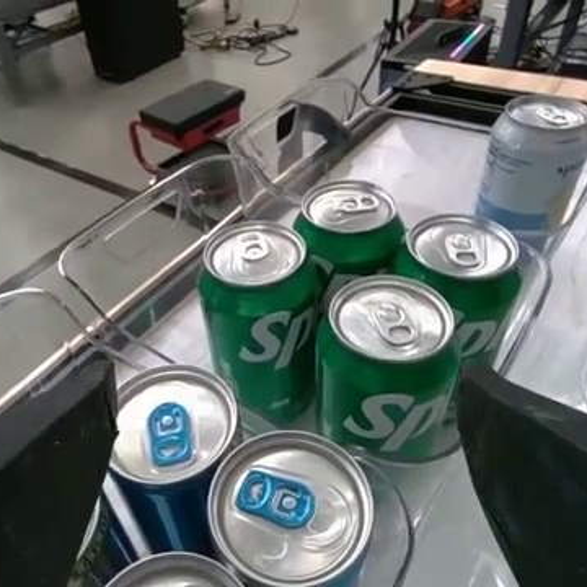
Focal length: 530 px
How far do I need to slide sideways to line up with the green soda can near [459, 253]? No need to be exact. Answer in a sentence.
Centering the tool tip on the green soda can near [459, 253] calls for a sideways translation of 10 centimetres to the right.
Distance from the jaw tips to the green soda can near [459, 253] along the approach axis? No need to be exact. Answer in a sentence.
The along-axis distance from the fingertips to the green soda can near [459, 253] works out to 16 centimetres.
